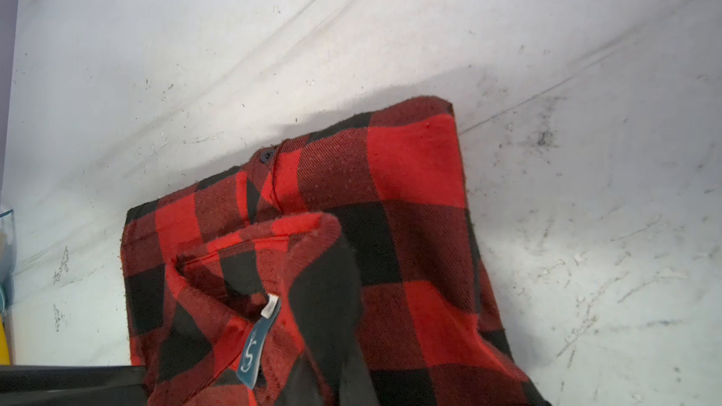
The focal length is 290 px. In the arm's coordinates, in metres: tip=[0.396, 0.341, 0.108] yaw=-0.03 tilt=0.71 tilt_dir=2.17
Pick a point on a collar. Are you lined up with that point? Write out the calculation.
Collar: pixel (261, 239)
Spot straight below the gripper: (391, 288)
Offset right in the picture ≈ -0.059 m
Offset up in the picture ≈ 0.029 m
Picture right, in the arm's axes = (cos(yaw), sin(yaw)) = (cos(-0.03), sin(-0.03)) = (1.000, -0.030)
Picture up, in the arm's axes = (-sin(yaw), cos(yaw)) = (0.030, 1.000)
Move = offset right · picture right + offset up · picture up = -0.059 · (1.000, -0.030) + 0.029 · (0.030, 1.000) = (-0.058, 0.031) m
New position = tip + move = (0.396, 0.341) + (-0.058, 0.031) = (0.338, 0.372) m
Length of the move = √((-0.058)² + 0.031²) = 0.066 m
Lined up (within 0.02 m)? 0.066 ≥ 0.02, so no
